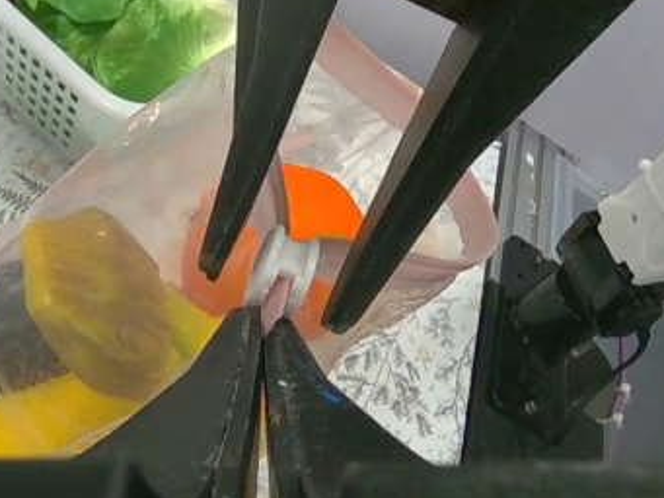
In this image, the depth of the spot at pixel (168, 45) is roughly 19.0 in.
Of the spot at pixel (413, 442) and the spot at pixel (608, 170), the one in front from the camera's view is the spot at pixel (413, 442).
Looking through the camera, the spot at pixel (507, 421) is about 23.6 in away.
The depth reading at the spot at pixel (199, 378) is 4.1 in.
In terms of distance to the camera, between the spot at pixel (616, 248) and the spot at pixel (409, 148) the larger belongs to the spot at pixel (616, 248).
